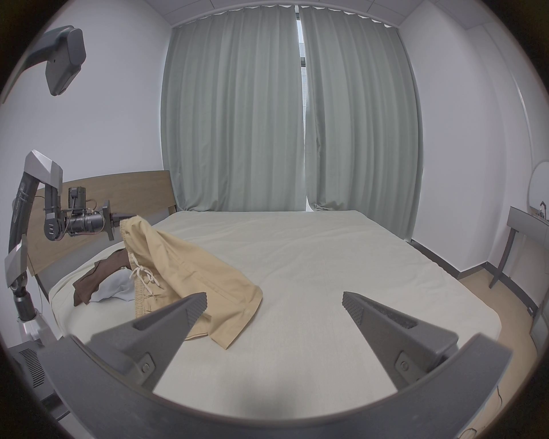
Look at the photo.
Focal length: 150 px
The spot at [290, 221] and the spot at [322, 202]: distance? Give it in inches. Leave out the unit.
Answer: 19.0
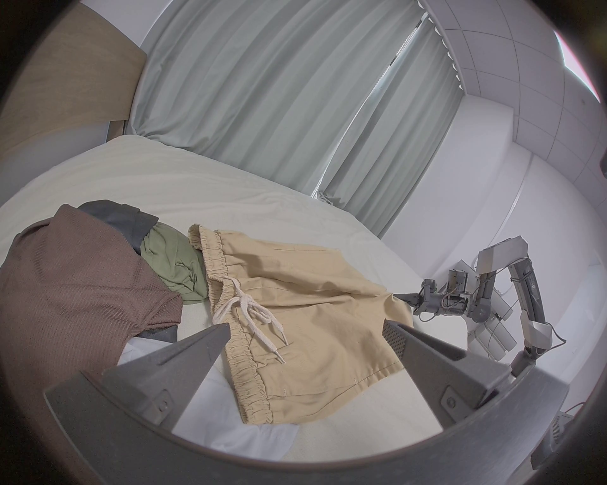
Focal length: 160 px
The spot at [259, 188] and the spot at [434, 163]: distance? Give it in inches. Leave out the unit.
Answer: 90.8
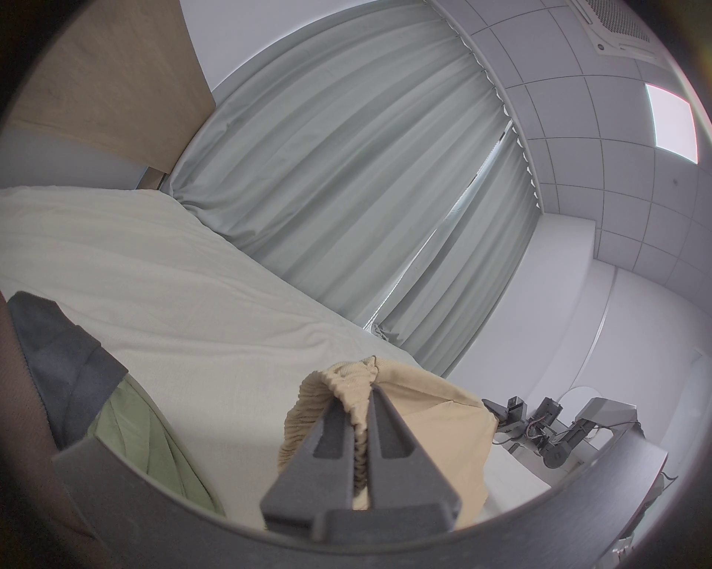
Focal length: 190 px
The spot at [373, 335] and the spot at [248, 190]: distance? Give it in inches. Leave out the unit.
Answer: 46.0
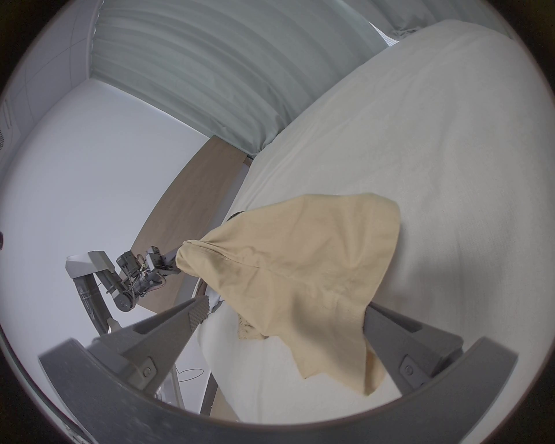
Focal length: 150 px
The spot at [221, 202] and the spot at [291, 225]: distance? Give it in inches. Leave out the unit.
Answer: 42.8
